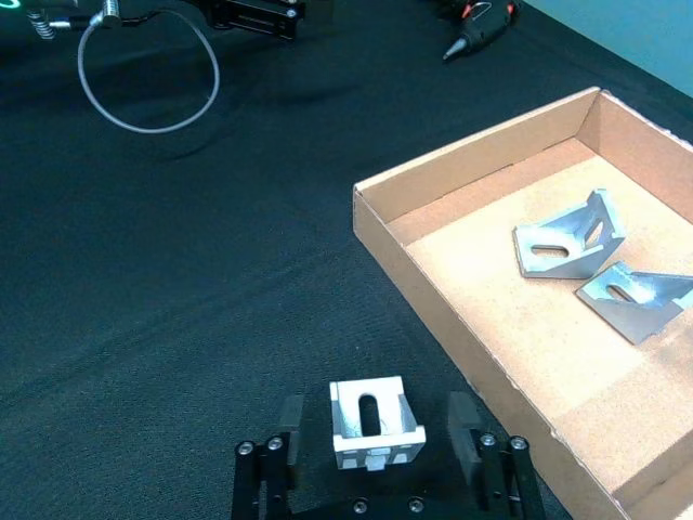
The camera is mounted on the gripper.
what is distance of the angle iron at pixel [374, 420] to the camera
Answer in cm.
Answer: 20.3 cm
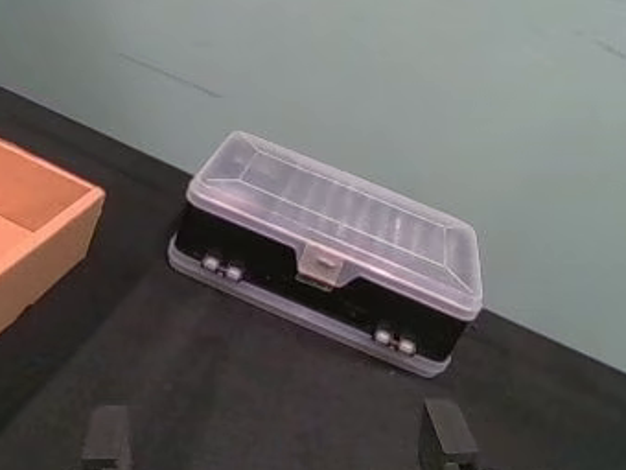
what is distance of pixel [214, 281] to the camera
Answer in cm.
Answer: 36.9 cm
